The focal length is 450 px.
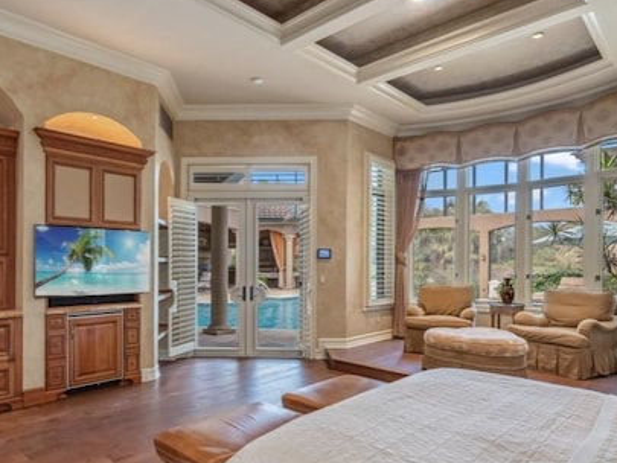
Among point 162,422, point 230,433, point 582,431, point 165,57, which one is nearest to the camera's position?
point 582,431

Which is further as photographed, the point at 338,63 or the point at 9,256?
the point at 338,63

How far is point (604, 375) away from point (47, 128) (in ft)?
20.6

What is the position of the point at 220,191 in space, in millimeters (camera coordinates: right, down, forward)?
(-1239, -545, 6125)

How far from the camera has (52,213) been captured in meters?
4.05

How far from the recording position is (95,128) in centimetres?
502

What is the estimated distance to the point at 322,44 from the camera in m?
4.87

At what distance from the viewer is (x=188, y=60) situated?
15.3 ft

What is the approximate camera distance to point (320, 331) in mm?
6168

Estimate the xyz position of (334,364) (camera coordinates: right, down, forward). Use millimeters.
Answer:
(296, 1682, 5657)

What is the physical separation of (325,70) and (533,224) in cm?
375

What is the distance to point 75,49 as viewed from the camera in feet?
13.8

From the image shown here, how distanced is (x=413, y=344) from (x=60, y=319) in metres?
4.27

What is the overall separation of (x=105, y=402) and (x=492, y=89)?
588 cm

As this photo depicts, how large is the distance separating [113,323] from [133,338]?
0.96 feet

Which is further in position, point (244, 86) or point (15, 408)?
point (244, 86)

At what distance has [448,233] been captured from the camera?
7.40 meters

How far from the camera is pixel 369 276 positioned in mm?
6718

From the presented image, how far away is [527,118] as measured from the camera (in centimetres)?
648

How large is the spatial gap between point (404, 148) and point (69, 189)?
496 cm

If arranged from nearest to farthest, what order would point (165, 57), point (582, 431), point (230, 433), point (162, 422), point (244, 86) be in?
1. point (582, 431)
2. point (230, 433)
3. point (162, 422)
4. point (165, 57)
5. point (244, 86)

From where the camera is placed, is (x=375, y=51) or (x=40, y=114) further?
(x=375, y=51)

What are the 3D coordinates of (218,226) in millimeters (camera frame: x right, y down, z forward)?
(-1300, -68, 6298)
